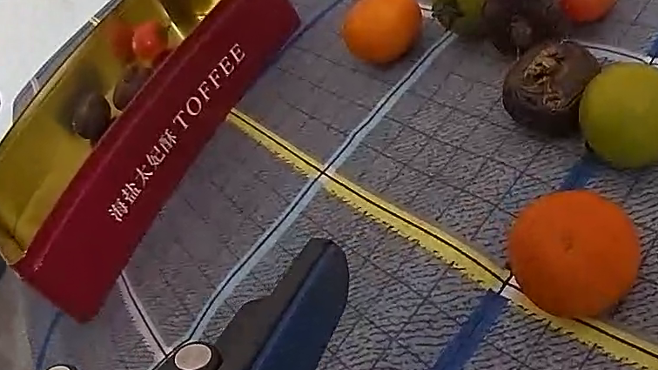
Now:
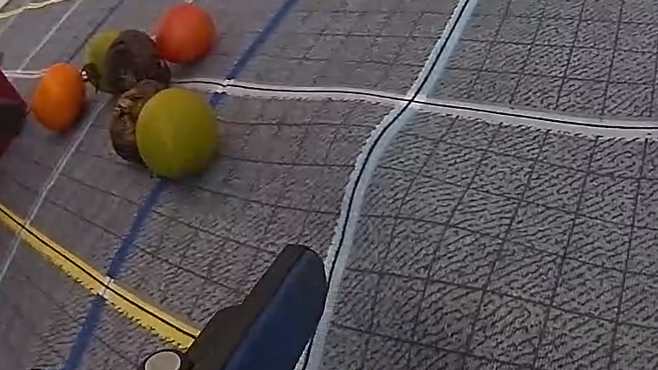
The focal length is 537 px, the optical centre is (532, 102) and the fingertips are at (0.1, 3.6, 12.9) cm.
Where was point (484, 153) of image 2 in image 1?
out of view
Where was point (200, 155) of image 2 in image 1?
out of view
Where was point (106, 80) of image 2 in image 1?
[474, 21]
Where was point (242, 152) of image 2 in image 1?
out of view
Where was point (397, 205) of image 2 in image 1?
out of view
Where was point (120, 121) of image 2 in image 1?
[534, 82]
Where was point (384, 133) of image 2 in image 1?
out of view
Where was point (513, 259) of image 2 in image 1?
out of view
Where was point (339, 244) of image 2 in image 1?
out of view
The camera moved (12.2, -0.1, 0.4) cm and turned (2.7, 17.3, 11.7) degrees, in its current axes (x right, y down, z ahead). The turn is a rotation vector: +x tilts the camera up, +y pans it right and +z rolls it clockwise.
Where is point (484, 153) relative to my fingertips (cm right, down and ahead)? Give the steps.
In image 1: out of view, so can't triangulate
Depth by eye ≈ 17.4 cm
Right of the camera = (x − centre x) × depth ÷ focal length = (484 − 532) × 17.4 ÷ 537 = -1.6 cm
Down from the camera = (y − centre y) × depth ÷ focal length = (153 − 102) × 17.4 ÷ 537 = 1.7 cm
Offset = (right, down, depth) − fingertips = (-1.6, 1.7, 17.4) − (0.1, 3.6, 12.9) = (-1.7, -1.9, 4.5) cm
Would closing now pinch that exact spot? no
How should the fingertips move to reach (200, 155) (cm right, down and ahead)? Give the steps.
In image 1: out of view, so can't triangulate
Depth by eye ≈ 17.7 cm
Right of the camera ≈ -12.8 cm
Down from the camera ≈ 2.0 cm
Offset = (right, down, depth) − fingertips = (-12.8, 2.0, 17.7) − (0.1, 3.6, 12.9) = (-12.9, -1.6, 4.8) cm
Would closing now pinch that exact spot? no
